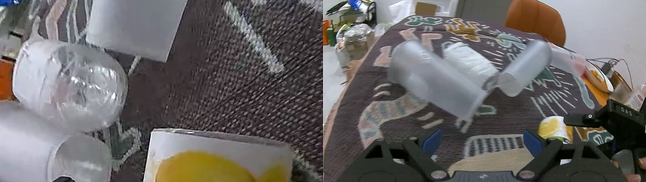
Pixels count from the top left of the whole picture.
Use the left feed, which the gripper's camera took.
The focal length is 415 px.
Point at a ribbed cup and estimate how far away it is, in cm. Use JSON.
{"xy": [70, 89], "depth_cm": 27.2}
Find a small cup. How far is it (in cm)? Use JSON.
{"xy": [36, 150], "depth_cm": 28.1}
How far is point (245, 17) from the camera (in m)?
0.23
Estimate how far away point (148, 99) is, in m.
0.28
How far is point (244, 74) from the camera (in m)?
0.22
